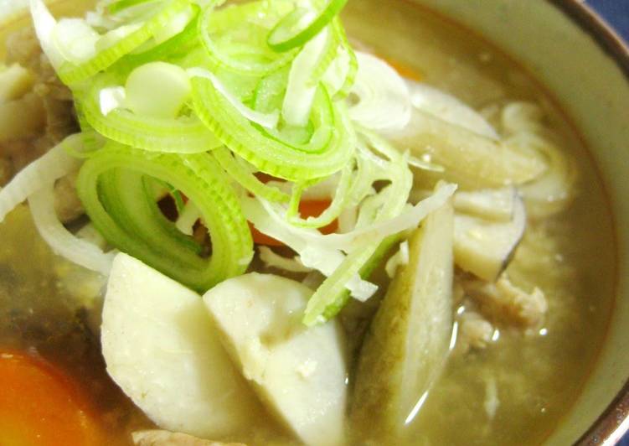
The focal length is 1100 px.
What's the depth of the pork piece at [508, 302] in this frame, in inches?

About 7.2in

Please estimate how far the pork piece at [508, 302] lies from the leek slice at [142, 223]. [inches]

About 2.4in

depth of the leek slice at [142, 223]
[inches]

About 6.7in

How much distance separates the camera from pixel [184, 57], in inches?

About 6.5in

In three-dimensional space, how far apart are pixel [340, 252] and pixel [184, 57], in inches?

About 1.5in

Not the pixel distance, the real one: how far is pixel [550, 127] from pixel [125, 348], in inches?

About 3.8in

What depth does the camera see pixel [125, 348] at, in inches?

About 6.3in

